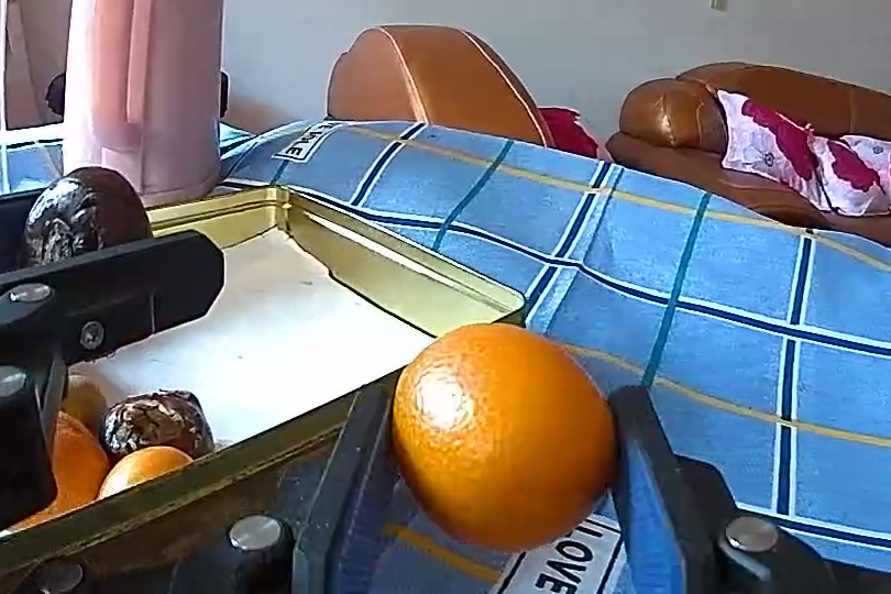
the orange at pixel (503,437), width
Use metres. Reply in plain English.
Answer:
The orange at pixel (503,437) is approximately 0.034 metres in width.
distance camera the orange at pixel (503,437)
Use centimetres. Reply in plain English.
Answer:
In this image, the depth of the orange at pixel (503,437) is roughly 9.7 centimetres.
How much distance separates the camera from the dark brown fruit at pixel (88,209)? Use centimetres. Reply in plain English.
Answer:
The dark brown fruit at pixel (88,209) lies at roughly 11.9 centimetres from the camera.
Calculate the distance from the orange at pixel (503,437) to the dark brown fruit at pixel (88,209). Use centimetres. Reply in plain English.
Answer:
The real-world distance between the orange at pixel (503,437) and the dark brown fruit at pixel (88,209) is approximately 9.3 centimetres.
